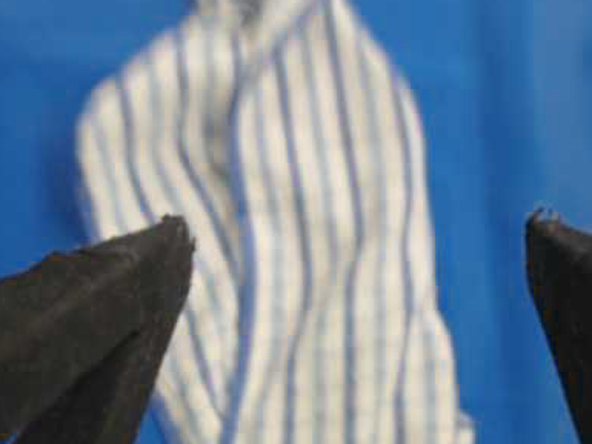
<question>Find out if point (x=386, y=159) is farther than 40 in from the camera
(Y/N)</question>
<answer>N</answer>
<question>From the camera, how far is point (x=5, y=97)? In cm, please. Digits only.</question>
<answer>50.3</answer>
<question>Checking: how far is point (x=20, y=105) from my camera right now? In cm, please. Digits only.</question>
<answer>50.2</answer>
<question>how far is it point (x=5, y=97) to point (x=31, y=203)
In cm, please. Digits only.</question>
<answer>6.2</answer>
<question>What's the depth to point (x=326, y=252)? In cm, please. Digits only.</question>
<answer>46.0</answer>
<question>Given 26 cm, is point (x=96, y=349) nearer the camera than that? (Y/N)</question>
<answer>Y</answer>
